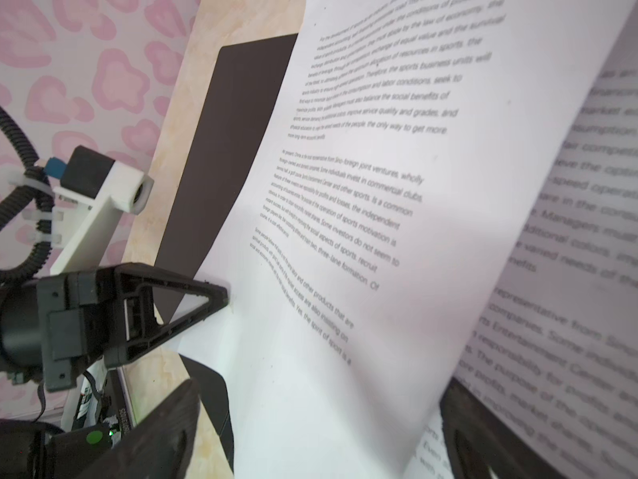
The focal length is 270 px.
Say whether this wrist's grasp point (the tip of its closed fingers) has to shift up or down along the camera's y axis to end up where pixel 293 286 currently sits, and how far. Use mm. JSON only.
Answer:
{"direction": "up", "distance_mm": 24}

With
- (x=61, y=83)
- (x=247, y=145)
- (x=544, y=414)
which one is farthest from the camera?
(x=61, y=83)

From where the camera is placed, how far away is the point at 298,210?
178mm

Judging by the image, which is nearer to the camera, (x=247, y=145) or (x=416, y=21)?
(x=416, y=21)

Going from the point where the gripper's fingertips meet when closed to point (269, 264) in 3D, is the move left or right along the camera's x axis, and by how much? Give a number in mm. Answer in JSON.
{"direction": "left", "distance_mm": 34}

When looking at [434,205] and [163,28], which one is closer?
[434,205]

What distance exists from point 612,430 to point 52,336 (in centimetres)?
25.4

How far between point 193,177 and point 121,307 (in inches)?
6.94

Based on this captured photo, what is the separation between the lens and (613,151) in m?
0.09

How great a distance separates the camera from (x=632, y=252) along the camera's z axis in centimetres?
8.7

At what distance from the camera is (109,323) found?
0.18m

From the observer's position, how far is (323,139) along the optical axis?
0.17m

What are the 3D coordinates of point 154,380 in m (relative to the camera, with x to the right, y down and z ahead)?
(-0.189, 0.152, 0.306)

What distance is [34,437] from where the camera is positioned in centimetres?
27.4

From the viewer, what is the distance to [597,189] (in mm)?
94

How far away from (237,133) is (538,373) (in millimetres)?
275

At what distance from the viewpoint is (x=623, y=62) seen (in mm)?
93

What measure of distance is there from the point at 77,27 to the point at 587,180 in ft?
2.01

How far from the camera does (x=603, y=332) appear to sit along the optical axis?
3.47 inches

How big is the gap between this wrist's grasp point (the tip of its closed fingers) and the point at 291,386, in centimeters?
7.2

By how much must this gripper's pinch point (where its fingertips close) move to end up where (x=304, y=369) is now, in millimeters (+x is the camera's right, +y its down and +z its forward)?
(-7, 18, 58)

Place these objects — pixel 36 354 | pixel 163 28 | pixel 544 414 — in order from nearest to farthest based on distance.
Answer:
1. pixel 544 414
2. pixel 36 354
3. pixel 163 28

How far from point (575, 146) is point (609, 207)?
0.02 metres

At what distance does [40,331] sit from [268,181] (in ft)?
0.57

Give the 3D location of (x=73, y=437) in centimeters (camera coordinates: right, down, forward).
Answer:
(-27.6, 20.8, 29.7)

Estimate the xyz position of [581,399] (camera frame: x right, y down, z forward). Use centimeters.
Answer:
(8.7, 5.0, 8.9)

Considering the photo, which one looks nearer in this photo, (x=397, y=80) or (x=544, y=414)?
(x=544, y=414)
